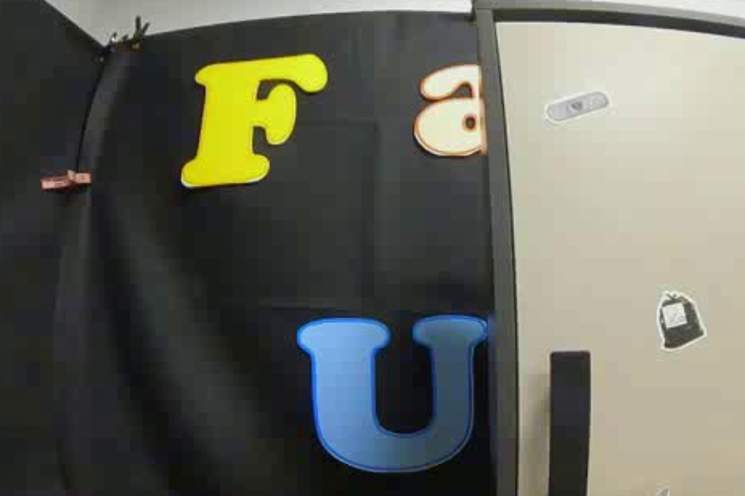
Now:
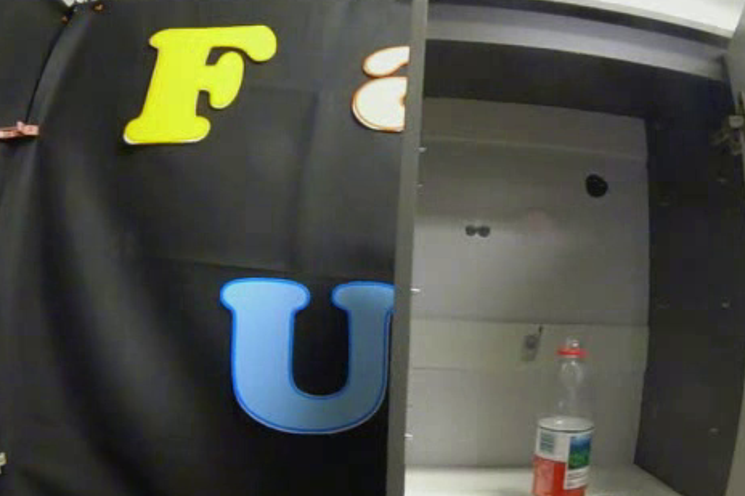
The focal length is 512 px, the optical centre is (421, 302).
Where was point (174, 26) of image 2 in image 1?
[218, 61]
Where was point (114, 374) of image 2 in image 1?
[194, 422]
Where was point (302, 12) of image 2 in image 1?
[349, 37]
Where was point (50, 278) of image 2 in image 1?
[119, 328]
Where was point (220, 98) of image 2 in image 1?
[276, 134]
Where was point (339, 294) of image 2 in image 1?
[420, 330]
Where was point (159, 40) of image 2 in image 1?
[205, 77]
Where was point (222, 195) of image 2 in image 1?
[289, 234]
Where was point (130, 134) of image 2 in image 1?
[187, 176]
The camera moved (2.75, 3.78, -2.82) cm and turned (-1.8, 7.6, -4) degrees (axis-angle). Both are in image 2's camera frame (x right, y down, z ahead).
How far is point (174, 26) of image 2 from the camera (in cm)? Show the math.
Same point in image 1: (218, 61)
Lens distortion: too large to triangulate
Estimated depth ≈ 86.2 cm
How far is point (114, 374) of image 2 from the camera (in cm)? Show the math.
Same point in image 1: (194, 422)
Lens distortion: too large to triangulate
Estimated depth ≈ 81.6 cm
